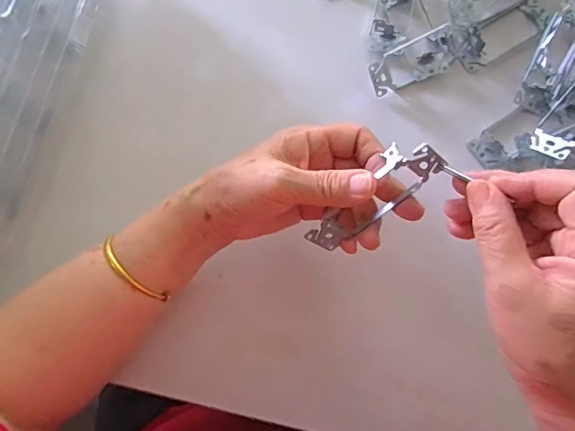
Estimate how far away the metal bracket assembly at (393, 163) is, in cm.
31.9
